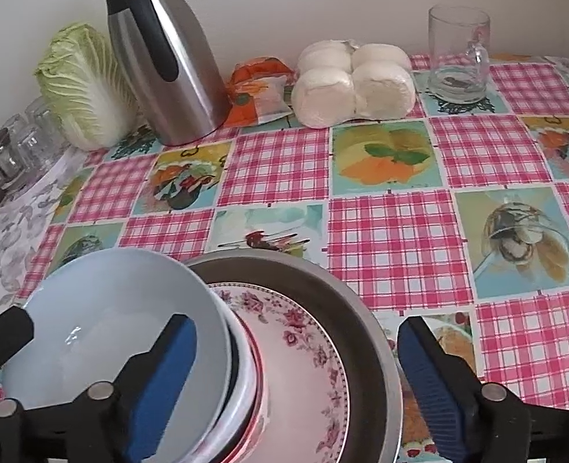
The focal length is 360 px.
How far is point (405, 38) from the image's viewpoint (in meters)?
0.51

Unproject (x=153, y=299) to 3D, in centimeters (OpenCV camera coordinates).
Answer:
(-6.4, 3.3, 16.2)

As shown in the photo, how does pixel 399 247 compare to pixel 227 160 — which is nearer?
pixel 399 247

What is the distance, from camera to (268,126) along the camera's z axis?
456 mm

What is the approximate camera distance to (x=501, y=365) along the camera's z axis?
0.22 m

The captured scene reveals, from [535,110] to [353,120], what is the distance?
0.25 m

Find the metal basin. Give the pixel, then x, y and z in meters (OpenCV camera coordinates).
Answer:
[373,338], at (0.052, 0.063, 0.198)

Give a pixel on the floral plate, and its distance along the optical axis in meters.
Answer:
[316, 373], 0.213 meters

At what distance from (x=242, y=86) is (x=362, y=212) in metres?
0.26

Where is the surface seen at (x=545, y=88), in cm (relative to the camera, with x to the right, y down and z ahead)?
(38.1, -20.8, 38.5)

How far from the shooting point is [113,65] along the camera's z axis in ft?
1.50

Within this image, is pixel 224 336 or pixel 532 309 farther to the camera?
pixel 532 309

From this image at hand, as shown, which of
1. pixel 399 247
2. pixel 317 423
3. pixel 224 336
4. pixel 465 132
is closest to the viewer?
pixel 224 336

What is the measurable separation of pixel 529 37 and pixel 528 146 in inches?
12.37

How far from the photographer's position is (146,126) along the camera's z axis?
0.55m

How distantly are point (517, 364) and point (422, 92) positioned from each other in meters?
0.37

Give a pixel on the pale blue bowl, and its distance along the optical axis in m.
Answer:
[113, 338], 0.159 m

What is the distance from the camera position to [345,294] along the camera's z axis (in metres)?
0.22

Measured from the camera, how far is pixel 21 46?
0.52m

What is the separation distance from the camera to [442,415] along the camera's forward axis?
0.245ft
